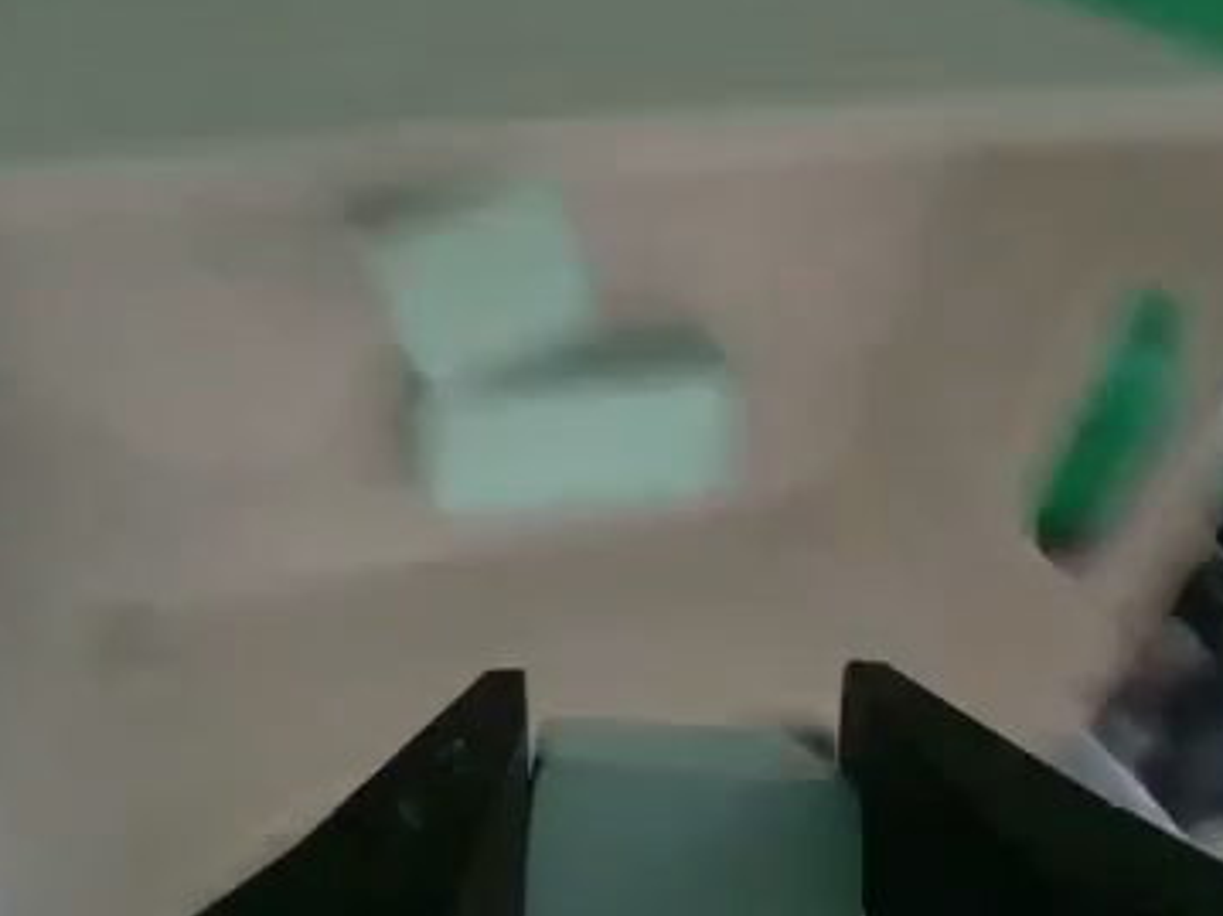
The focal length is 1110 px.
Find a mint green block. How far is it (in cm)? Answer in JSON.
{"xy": [482, 270], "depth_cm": 17.1}
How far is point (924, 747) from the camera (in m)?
0.08
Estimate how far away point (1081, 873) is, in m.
0.06
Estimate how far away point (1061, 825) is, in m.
0.07
